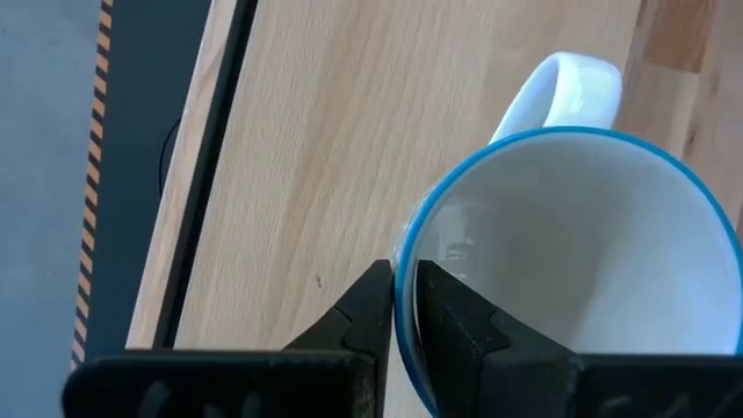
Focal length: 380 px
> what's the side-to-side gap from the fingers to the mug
right 2.7 inches
